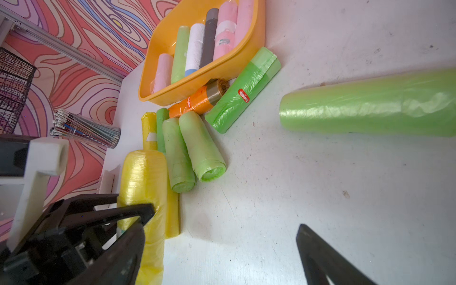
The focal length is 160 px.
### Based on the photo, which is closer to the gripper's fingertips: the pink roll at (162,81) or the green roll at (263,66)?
The green roll

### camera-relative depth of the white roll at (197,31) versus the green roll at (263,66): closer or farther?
Farther

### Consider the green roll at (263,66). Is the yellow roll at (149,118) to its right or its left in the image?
Left

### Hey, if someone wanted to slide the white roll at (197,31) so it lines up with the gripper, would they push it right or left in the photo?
Right

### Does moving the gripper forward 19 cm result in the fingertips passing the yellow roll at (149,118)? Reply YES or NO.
NO

